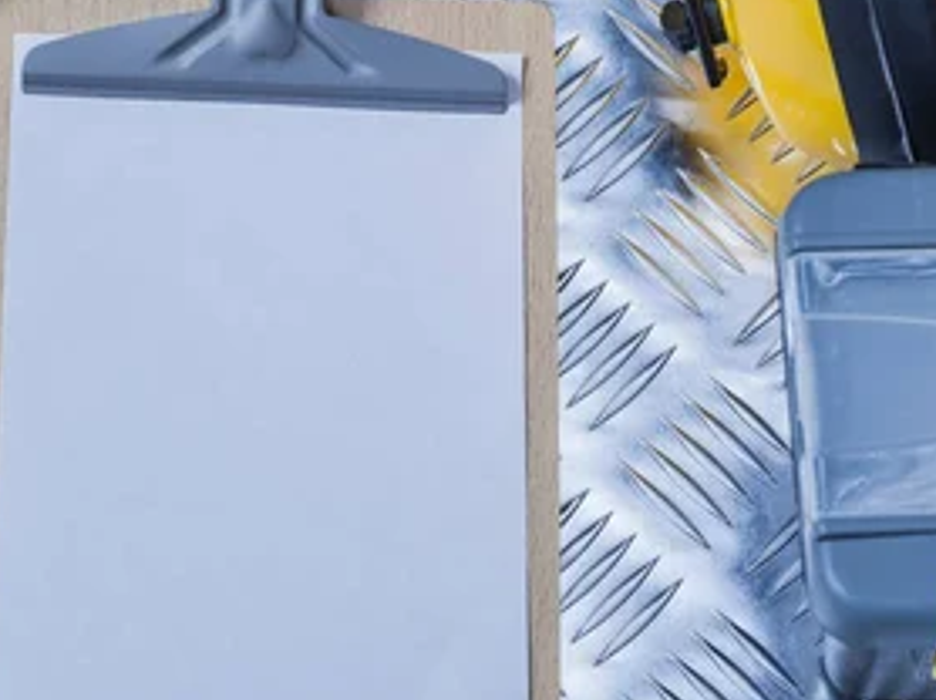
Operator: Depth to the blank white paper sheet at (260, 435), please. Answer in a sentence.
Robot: I'd say 106.5 cm.
